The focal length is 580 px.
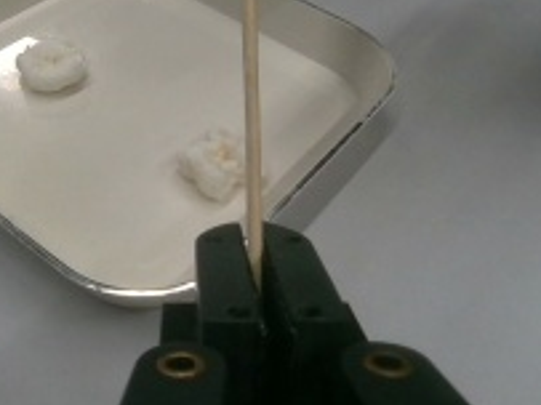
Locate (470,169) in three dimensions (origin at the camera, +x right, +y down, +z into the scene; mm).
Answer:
(69, -11, 217)

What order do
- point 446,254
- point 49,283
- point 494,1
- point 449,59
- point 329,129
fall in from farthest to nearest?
1. point 494,1
2. point 449,59
3. point 329,129
4. point 446,254
5. point 49,283

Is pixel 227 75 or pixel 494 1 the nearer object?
pixel 227 75

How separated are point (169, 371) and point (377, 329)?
0.352 feet

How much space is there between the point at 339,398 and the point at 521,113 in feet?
0.676

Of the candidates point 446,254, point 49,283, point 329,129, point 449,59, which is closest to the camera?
point 49,283

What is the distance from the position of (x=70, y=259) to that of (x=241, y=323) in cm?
9.7

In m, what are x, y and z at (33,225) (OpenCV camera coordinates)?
(-0.069, 0.006, 0.161)

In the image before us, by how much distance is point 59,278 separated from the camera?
15.4 centimetres

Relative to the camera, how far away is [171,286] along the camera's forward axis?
0.474 ft

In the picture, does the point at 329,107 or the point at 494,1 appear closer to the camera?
the point at 329,107

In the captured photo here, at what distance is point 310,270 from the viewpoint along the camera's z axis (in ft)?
0.281

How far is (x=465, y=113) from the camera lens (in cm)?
23.8

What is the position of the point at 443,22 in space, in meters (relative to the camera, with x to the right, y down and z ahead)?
(0.077, -0.081, 0.281)

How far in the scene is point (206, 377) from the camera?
0.066 metres

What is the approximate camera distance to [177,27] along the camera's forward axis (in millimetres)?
238

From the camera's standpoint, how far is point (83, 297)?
151 millimetres

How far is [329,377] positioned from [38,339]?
97 mm

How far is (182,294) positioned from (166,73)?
0.338ft

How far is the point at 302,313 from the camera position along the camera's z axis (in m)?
0.076

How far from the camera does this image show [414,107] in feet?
0.771

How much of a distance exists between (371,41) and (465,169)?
0.058 metres

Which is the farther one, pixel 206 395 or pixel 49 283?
pixel 49 283
